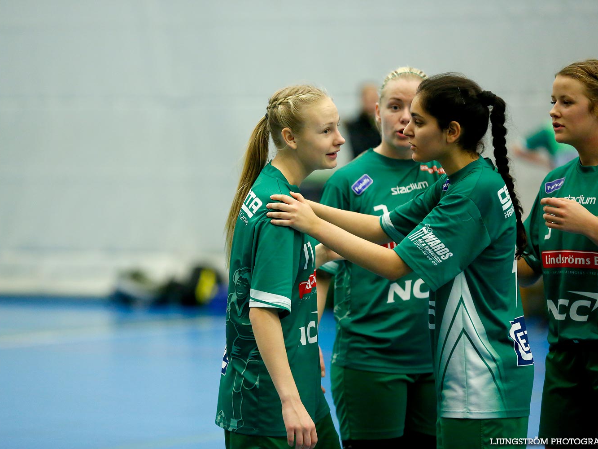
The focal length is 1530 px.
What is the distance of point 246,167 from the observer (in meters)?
5.46

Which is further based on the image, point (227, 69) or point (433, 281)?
point (227, 69)

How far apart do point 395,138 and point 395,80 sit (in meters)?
0.26

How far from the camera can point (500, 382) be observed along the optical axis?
502 centimetres

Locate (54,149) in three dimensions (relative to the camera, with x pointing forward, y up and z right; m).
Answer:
(24.11, 1.19, -3.86)

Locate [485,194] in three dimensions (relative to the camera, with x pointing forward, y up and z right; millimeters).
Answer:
(4966, 98, 606)

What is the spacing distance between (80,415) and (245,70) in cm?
1218

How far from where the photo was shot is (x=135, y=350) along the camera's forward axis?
15.8 metres

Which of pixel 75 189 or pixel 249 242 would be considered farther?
pixel 75 189

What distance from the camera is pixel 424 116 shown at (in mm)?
5211

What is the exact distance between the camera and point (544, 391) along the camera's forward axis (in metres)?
6.10

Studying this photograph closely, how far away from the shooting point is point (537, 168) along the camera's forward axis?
64.8 ft

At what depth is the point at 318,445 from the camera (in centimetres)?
538

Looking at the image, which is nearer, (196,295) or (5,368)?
(5,368)

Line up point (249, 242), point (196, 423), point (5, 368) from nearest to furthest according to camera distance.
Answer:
1. point (249, 242)
2. point (196, 423)
3. point (5, 368)

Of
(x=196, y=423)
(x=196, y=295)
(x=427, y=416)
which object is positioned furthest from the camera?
(x=196, y=295)

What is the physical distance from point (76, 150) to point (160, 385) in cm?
1155

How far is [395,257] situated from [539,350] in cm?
955

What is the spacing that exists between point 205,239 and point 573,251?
57.5 feet

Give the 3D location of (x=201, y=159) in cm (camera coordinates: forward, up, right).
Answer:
(2305, 98, -148)

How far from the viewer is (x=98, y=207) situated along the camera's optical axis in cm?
2373

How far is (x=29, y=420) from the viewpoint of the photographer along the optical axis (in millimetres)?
10798

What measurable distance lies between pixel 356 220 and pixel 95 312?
50.9 ft
